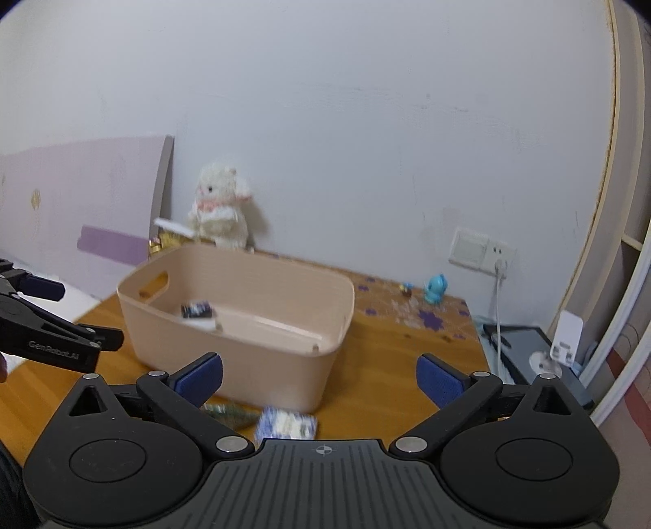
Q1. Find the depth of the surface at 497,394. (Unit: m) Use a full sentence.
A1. From where the picture was taken, the surface at 497,394 is about 0.078 metres away.

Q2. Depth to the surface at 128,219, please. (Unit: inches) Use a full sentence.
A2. The z-distance from the camera to the surface at 128,219 is 27.5 inches.

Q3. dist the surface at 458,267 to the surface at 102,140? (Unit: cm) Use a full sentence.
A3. A straight line from the surface at 458,267 to the surface at 102,140 would be 108.1 centimetres long.

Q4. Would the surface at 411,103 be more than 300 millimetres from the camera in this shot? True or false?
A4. true

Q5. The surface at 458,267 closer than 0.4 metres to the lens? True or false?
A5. false

